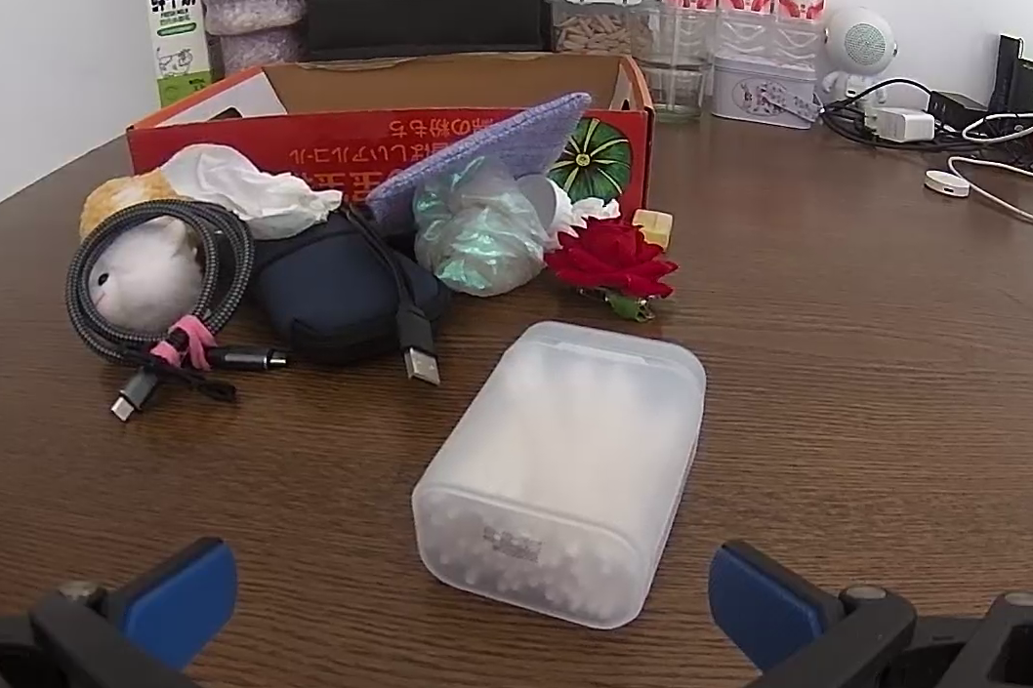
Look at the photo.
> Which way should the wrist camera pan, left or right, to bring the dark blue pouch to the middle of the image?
left
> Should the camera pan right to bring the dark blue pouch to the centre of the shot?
no
